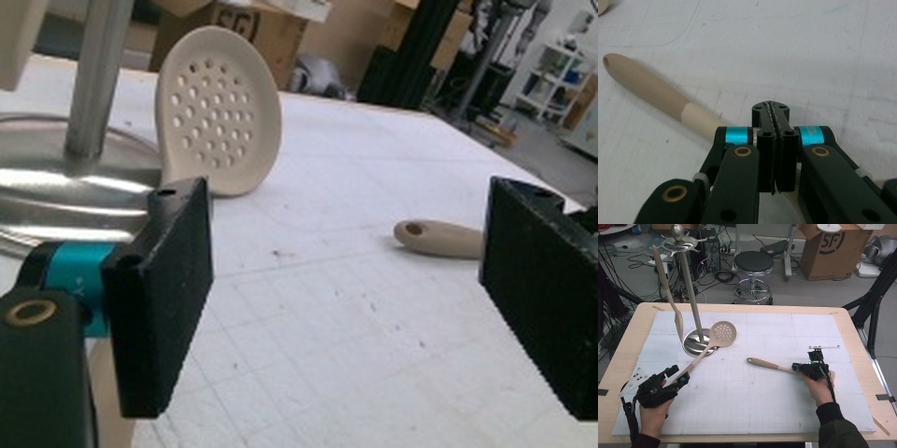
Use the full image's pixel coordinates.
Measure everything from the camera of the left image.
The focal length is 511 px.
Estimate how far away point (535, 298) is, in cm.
8.6
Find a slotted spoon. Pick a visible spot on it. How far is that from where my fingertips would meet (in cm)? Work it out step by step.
Where the fingertips would meet: pixel (344, 225), depth ≈ 11.4 cm
Slotted spoon: pixel (221, 123), depth ≈ 32.3 cm
Ahead = object depth - fingertip depth = 32.3 - 11.4 = 20.9 cm
Right of the fingertips ≈ -6.0 cm
Down from the fingertips ≈ -5.1 cm
Straight-line distance = √(ahead² + right² + down²) = √(20.9² + (-6.0)² + (-5.1)²) = 22.3 cm
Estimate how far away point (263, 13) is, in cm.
188.5
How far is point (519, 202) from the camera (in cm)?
9.2
